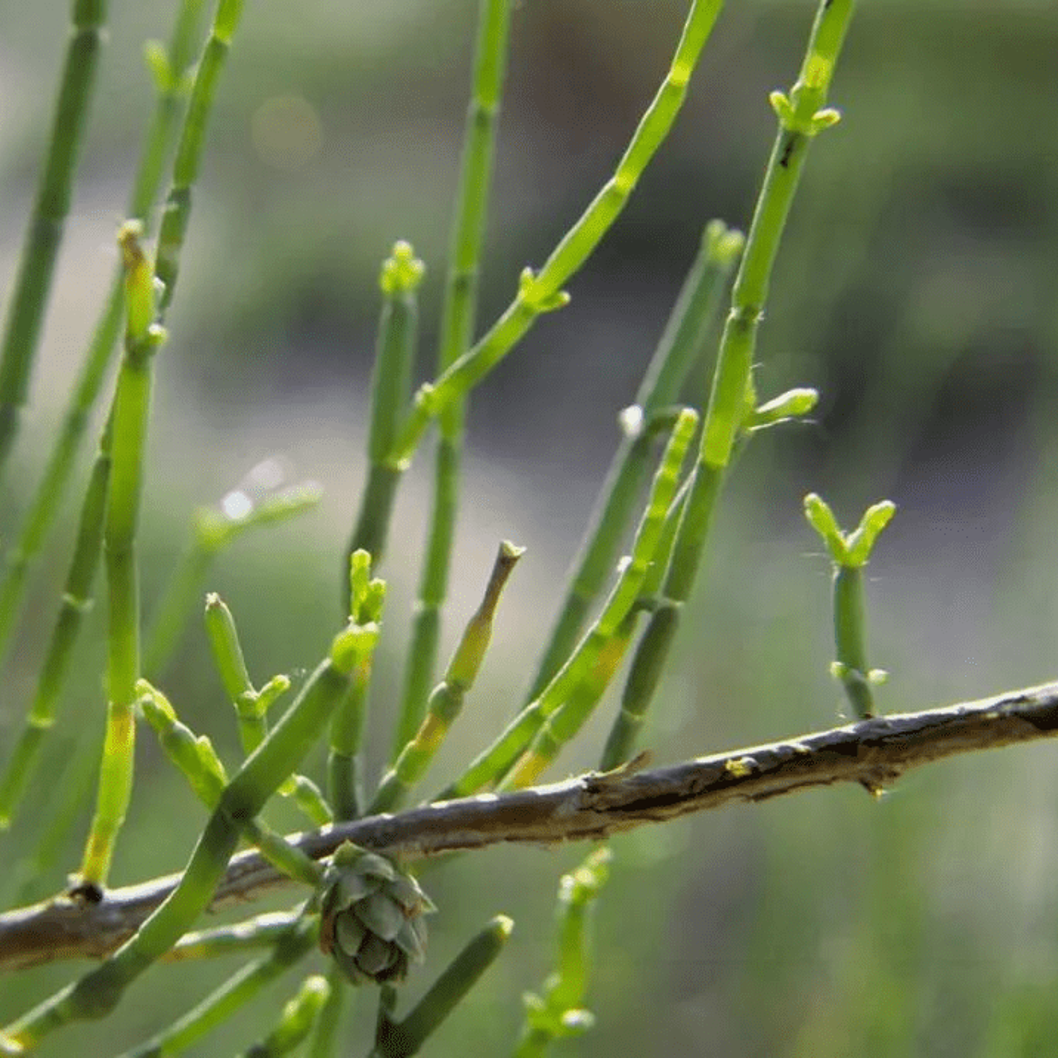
[request] How long is the slender green branch at (121, 551), as best you can tell? Answer in a sentence.
[reply] Taking its longest dimension, the slender green branch at (121, 551) measures about 1.4 inches.
[request] If I'm looking through this camera, how far away is the green cone at (371, 916)? Answer in a sentence.
[reply] Measured from the camera, the green cone at (371, 916) is 5.3 inches away.
